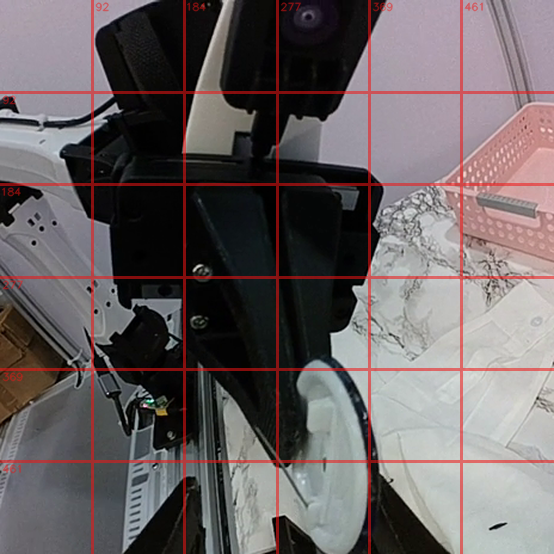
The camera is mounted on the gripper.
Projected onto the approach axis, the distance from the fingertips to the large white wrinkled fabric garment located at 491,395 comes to 19.1 cm.
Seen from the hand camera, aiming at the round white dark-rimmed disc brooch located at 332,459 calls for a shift up.
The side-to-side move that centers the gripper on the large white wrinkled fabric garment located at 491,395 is 19.5 cm to the right.
